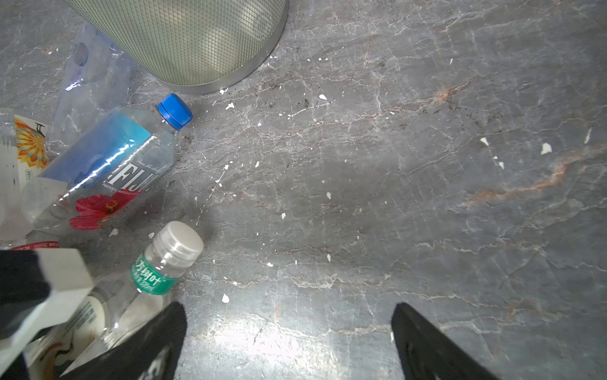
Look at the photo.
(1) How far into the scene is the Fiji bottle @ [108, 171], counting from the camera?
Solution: Approx. 20.3 centimeters
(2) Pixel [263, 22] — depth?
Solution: Approx. 22.9 centimeters
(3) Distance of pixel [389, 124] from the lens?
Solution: Approx. 21.9 centimeters
